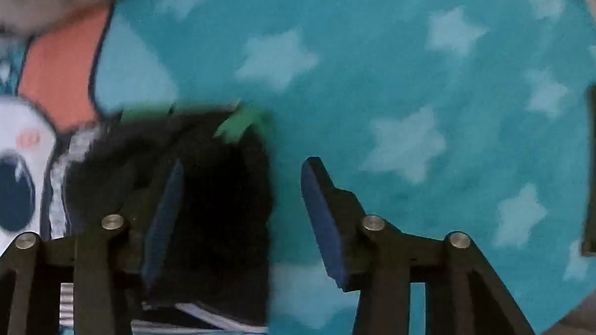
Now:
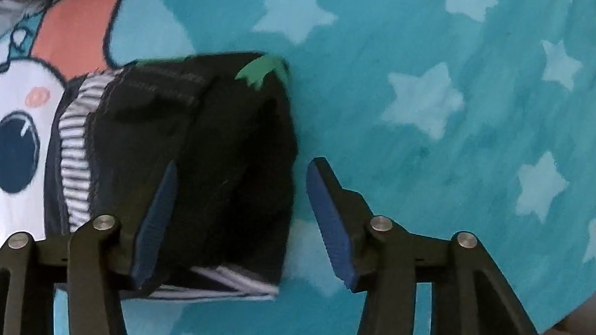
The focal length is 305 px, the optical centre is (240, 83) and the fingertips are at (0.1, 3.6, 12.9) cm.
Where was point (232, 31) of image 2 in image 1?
[215, 76]
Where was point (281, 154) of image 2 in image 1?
[263, 206]
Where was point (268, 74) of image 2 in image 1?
[247, 128]
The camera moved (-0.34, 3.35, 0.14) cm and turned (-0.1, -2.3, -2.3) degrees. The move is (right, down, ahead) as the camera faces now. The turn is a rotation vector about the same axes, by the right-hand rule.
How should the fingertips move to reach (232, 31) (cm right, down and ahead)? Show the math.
Same point in image 1: (215, 76)
Lens distortion: small
Without the rotation = (215, 76) rotated by (0.1, 2.3, 2.3) degrees = (228, 75)
Shift in y = 75 - 31 = 44 px
Pixels from centre = 75 - 83 = -8 px
Depth = (focal length · move down - pixels from centre · move ahead) / shift = (305 · 3.35 - (-8) · 0.14) / 44 = (1021.75 - (-1.12)) / 44 = 1022.87 / 44 = 23.2 cm
Right of the camera = (x - centre x) · depth / focal length = (232 - 240) · 23.2 / 305 = -0.6 cm
Down from the camera = (y - centre y) · depth / focal length = (31 - 83) · 23.2 / 305 = -4.0 cm
From the fingertips = (right, down, depth) - fingertips = (-0.6, -4.0, 23.2) - (0.1, 3.6, 12.9) = (-0.7, -7.6, 10.3) cm
Would the fingertips close on that exact spot? no
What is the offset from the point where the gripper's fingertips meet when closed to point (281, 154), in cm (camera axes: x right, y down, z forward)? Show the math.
Same point in image 1: (263, 206)
Lens distortion: too large to triangulate
Depth ≈ 15.3 cm
Right of the camera = (x - centre x) · depth / focal length = (281 - 240) · 15.3 / 305 = 2.1 cm
Down from the camera = (y - centre y) · depth / focal length = (154 - 83) · 15.3 / 305 = 3.6 cm
From the fingertips = (right, down, depth) - fingertips = (2.1, 3.6, 15.3) - (0.1, 3.6, 12.9) = (2.0, 0.0, 2.4) cm
Would the fingertips close on that exact spot? no
